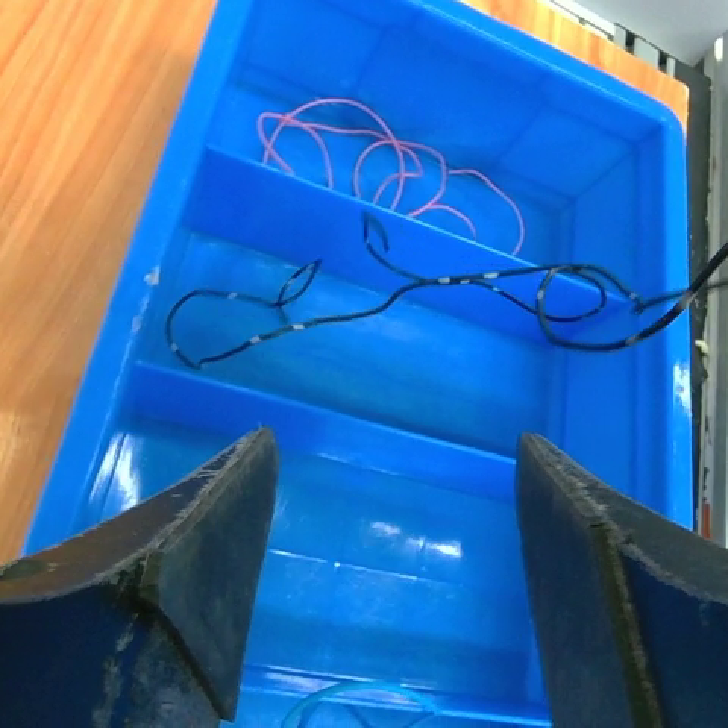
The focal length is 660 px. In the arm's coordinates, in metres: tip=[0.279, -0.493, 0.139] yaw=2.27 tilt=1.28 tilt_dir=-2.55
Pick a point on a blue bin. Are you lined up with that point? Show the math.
Blue bin: pixel (399, 395)
Where the gripper would land if it went straight down: (291, 521)
Gap right in the picture ~ 0.044 m
Gap up in the picture ~ 0.057 m
Picture right, in the arm's axes = (cos(yaw), sin(yaw)) = (cos(2.27), sin(2.27)) = (-0.644, 0.765)
Picture up, in the arm's axes = (-sin(yaw), cos(yaw)) = (-0.765, -0.644)
Move = gap right * picture right + gap up * picture up = 0.044 * (-0.644, 0.765) + 0.057 * (-0.765, -0.644) = (-0.072, -0.003) m
Goal = tip + move = (0.279, -0.493) + (-0.072, -0.003) = (0.207, -0.496) m
Length of the move = sqrt((-0.072)**2 + (-0.003)**2) = 0.072 m
Lined up (within 0.02 m)? 0.072 >= 0.02, so no
